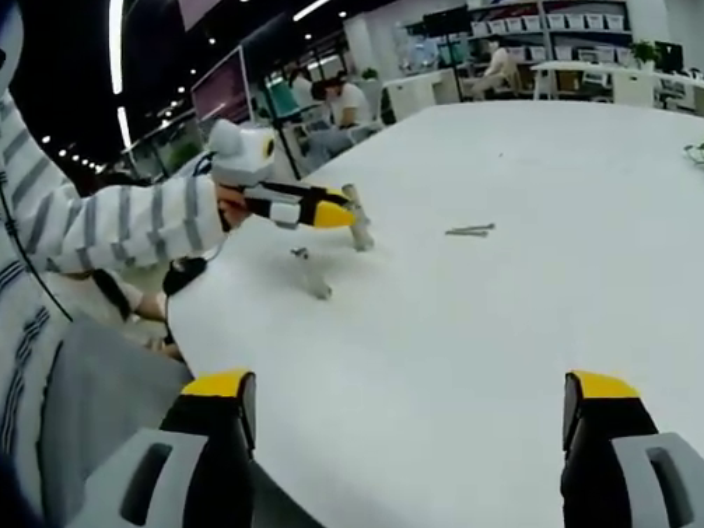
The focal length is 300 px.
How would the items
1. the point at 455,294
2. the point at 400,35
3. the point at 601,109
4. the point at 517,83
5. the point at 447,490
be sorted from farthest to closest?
the point at 400,35 → the point at 517,83 → the point at 601,109 → the point at 455,294 → the point at 447,490

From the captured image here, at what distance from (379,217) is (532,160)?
293 millimetres

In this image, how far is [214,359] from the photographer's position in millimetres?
320

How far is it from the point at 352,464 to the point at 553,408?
0.475 feet

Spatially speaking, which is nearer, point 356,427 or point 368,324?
point 356,427

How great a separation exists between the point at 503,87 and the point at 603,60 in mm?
1881

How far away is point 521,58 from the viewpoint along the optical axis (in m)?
3.389

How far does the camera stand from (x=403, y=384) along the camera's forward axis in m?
0.217

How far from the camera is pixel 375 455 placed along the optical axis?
178 mm

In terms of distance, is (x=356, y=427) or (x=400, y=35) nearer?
(x=356, y=427)

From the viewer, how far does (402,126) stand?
2.967 ft

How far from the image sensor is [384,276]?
0.330m

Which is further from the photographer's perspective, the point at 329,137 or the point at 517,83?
the point at 517,83

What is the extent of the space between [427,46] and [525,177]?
4.759 meters

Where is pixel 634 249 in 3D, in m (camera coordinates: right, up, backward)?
(0.289, 0.009, -0.204)

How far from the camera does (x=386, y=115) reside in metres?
3.319

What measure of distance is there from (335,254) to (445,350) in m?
0.221

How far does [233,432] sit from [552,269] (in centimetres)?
28.7

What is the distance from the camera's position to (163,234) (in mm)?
305

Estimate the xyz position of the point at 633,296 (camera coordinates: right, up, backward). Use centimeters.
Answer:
(24.4, -3.4, -17.3)

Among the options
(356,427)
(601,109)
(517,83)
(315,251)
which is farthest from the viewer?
(517,83)

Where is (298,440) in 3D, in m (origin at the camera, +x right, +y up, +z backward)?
(-0.048, -0.141, -0.206)

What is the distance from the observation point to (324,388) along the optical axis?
9.48 inches
